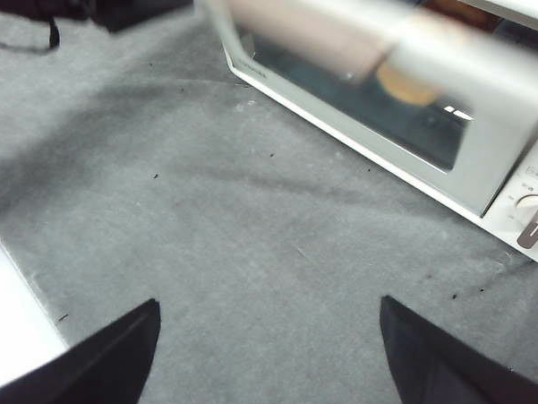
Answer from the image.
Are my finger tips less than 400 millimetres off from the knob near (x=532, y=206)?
yes
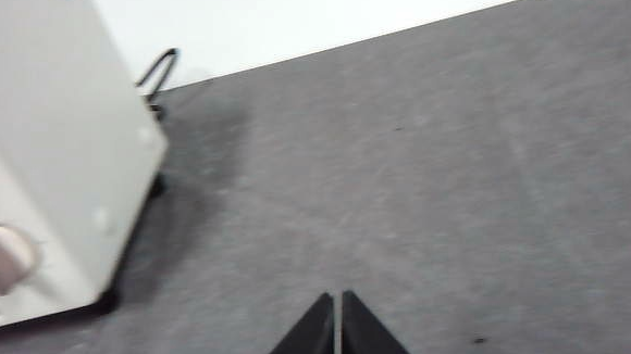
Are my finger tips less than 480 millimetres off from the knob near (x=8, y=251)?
yes
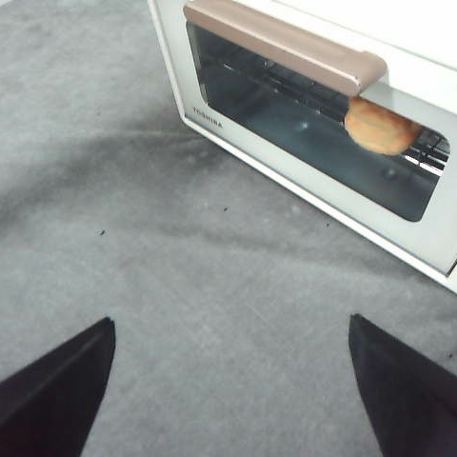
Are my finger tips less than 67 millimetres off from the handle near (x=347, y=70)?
no
